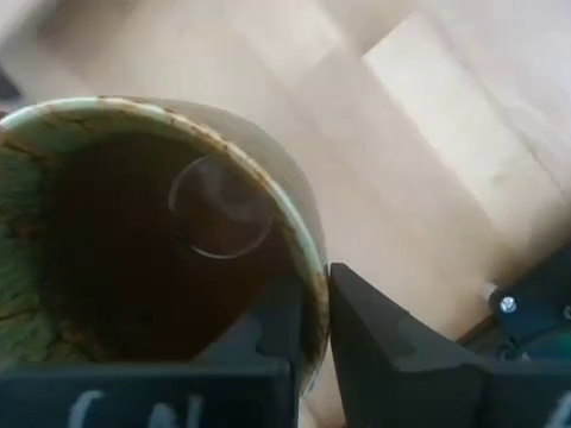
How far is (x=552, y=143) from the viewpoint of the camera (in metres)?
0.249

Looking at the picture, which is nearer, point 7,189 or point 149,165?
point 7,189

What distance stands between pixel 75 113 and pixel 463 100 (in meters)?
0.229

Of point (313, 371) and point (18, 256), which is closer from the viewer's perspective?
point (313, 371)

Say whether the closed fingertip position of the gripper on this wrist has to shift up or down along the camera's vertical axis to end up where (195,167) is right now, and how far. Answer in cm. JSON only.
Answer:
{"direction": "up", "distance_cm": 4.0}

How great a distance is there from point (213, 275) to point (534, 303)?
201 mm

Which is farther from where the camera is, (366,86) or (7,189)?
(366,86)

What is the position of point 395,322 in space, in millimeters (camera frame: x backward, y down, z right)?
(-69, 19, 20)

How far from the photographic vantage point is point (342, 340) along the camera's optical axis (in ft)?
0.282

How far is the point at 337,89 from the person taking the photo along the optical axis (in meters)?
0.245

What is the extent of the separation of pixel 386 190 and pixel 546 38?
0.135 m

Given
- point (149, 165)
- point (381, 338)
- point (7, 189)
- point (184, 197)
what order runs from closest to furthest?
point (381, 338), point (7, 189), point (149, 165), point (184, 197)

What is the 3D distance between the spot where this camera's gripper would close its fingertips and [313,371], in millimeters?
26

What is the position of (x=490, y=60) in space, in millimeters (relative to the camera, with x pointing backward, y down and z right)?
(-241, -96, 128)

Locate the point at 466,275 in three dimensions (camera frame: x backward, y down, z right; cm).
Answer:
(-26.5, 4.2, 12.4)

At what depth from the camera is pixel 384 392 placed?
63 millimetres

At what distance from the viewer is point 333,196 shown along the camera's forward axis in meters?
0.256

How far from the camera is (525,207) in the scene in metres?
0.256

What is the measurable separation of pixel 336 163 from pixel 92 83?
164 mm

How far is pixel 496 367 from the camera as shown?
0.036 m

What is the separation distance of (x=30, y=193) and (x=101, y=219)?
36 mm

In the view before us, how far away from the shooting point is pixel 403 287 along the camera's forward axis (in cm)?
26.6

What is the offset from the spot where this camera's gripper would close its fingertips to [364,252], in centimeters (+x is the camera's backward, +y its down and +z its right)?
(-15.3, 0.7, 4.3)

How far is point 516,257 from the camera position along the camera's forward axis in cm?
26.2

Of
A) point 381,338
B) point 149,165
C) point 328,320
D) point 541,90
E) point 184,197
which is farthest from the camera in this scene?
point 541,90

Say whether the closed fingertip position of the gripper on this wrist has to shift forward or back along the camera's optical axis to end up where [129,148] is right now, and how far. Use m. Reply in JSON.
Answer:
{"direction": "forward", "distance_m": 0.034}

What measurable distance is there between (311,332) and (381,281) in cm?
18.6
